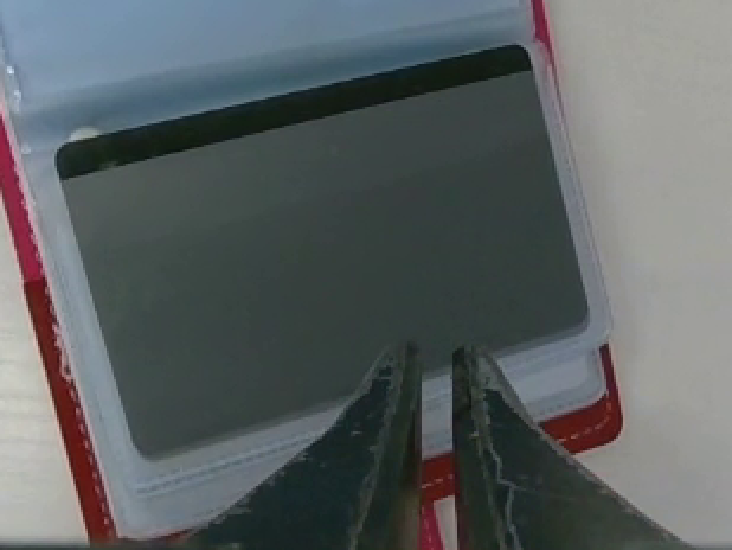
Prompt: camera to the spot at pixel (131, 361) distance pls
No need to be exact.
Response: That's 17 cm.

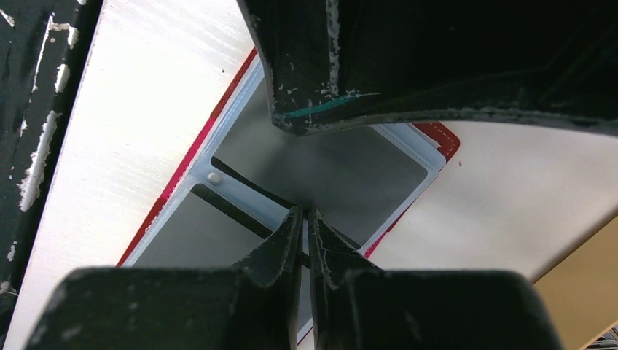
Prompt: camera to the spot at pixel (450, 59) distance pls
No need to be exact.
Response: That's 6 cm.

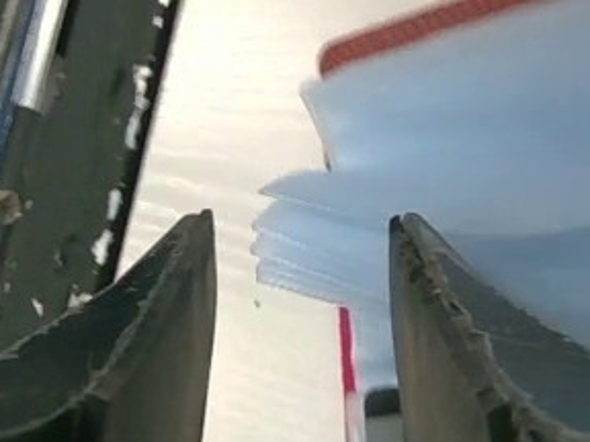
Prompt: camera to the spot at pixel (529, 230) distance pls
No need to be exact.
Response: That's 16 cm.

